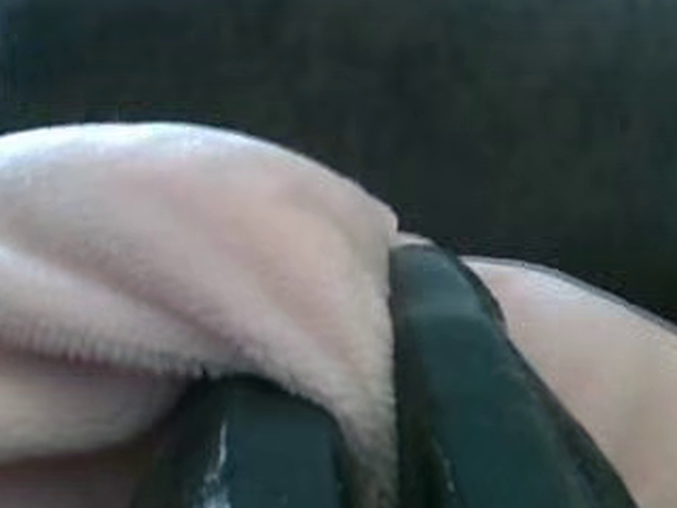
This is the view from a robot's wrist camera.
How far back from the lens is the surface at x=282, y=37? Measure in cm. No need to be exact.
Somewhere near 60 cm.

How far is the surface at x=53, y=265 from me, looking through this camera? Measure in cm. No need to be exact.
That's 7 cm.

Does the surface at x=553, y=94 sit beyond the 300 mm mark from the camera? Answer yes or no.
yes

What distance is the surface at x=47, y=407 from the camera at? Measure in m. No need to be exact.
The camera is 0.07 m from the surface at x=47, y=407.

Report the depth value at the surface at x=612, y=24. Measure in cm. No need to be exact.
56 cm or so.

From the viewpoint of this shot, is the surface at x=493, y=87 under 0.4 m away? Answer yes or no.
no

